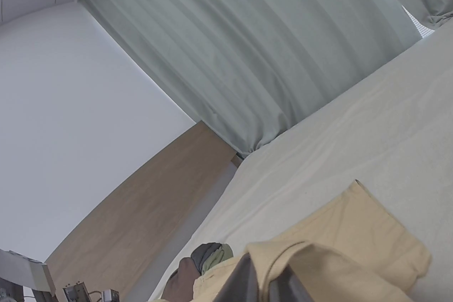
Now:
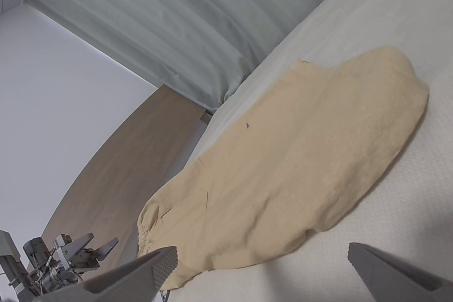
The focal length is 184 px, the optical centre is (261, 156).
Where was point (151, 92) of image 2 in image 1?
[188, 125]
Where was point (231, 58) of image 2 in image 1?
[271, 113]
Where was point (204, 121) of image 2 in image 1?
[234, 163]
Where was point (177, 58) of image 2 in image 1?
[219, 101]
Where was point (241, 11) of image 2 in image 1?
[289, 71]
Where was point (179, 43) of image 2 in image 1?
[224, 88]
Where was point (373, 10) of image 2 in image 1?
[425, 149]
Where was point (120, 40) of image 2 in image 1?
[167, 69]
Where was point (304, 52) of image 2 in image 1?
[356, 155]
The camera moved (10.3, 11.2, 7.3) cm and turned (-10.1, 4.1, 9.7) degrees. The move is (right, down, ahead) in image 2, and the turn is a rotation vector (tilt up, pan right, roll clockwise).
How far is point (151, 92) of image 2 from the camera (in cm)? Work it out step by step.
In image 1: (188, 125)
Lens distortion: too large to triangulate
Estimated depth ~ 123.1 cm
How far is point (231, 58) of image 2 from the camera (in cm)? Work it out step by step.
In image 1: (271, 113)
Lens distortion: too large to triangulate
Estimated depth ~ 105.8 cm
